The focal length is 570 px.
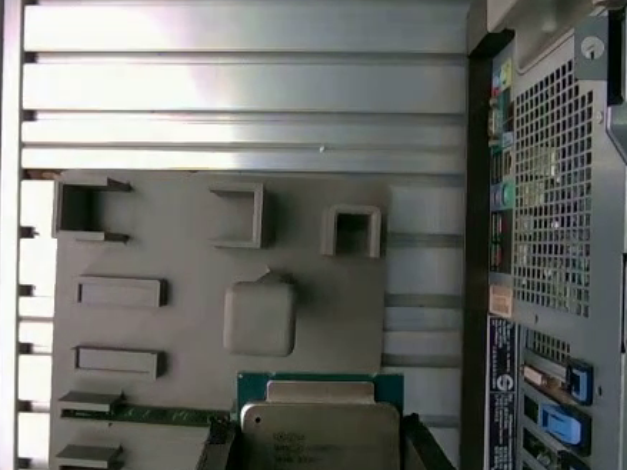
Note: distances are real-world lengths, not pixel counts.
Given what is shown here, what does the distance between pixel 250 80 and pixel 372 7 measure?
92 millimetres

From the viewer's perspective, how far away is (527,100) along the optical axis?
0.987 ft

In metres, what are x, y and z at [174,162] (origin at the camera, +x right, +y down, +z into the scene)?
(-0.093, -0.049, 0.375)

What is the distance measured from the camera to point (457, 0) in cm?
37.5

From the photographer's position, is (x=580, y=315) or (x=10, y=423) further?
(x=10, y=423)

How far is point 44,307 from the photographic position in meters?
0.373

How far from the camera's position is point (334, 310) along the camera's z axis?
36.8cm

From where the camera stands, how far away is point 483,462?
13.96 inches

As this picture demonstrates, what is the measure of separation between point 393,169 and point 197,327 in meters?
0.165

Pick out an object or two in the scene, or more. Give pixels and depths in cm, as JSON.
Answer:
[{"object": "grey plastic fixture plate", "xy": [187, 310], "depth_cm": 36.6}]

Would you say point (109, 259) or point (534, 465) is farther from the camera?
point (109, 259)

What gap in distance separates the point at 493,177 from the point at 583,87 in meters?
0.115

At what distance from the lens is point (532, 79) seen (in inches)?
11.61

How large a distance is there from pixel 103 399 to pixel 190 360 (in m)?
0.060

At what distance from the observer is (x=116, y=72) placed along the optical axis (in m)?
0.377

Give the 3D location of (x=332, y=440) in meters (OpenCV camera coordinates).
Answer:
(0.005, 0.055, 0.149)

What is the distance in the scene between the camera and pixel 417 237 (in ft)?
1.225

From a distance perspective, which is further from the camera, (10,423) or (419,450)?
(10,423)
